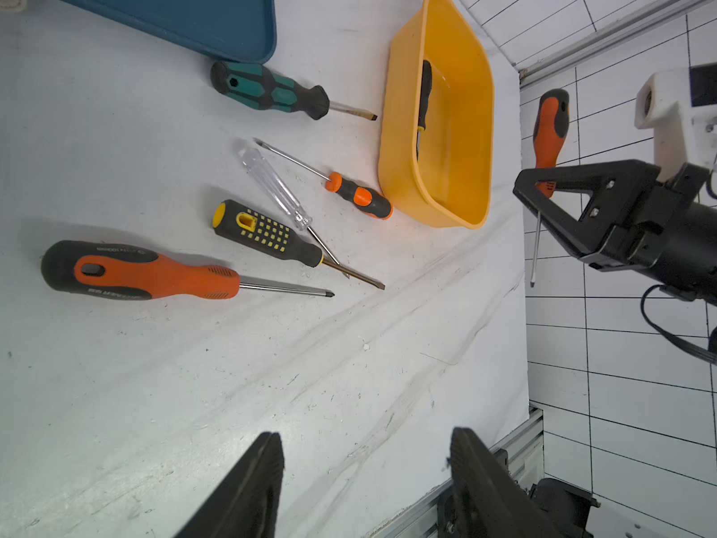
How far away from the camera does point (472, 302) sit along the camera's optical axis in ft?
1.647

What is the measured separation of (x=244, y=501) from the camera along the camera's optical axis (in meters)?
0.068

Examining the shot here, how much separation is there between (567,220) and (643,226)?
0.135ft

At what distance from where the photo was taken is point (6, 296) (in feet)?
0.521

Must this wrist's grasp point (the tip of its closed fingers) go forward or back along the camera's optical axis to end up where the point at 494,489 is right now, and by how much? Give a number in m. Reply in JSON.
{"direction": "back", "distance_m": 0.028}

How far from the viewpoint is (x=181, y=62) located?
0.218m

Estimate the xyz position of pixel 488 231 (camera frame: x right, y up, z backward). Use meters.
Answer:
(0.239, 0.064, -0.555)

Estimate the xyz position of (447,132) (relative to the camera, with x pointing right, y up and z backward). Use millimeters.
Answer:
(131, 187, -446)

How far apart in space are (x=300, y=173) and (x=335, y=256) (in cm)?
8.2

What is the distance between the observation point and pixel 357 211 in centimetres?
33.2

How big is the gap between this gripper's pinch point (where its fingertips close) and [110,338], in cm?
17.9

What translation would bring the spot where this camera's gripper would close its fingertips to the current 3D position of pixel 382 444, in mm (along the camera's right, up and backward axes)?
(28, -138, -252)

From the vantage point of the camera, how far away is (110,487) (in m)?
0.184

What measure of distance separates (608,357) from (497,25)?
0.650 meters

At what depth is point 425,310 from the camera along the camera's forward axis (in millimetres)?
412

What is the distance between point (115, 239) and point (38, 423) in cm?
10.2

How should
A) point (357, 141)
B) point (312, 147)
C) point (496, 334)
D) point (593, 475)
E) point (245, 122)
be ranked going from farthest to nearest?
1. point (593, 475)
2. point (496, 334)
3. point (357, 141)
4. point (312, 147)
5. point (245, 122)

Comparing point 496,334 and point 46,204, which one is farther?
point 496,334

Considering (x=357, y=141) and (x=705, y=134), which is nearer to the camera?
(x=705, y=134)

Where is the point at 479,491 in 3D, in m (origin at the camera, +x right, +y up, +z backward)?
(0.028, -0.048, -0.070)

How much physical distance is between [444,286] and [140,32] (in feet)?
1.331

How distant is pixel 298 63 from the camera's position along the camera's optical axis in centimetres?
28.7

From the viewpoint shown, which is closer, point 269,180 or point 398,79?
point 269,180

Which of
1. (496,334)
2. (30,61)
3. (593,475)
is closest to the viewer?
(30,61)

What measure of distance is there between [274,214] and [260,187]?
0.079 feet

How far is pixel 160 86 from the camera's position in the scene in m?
0.209

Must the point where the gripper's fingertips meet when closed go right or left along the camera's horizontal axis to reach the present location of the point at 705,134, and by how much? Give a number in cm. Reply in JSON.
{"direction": "right", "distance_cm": 21.5}
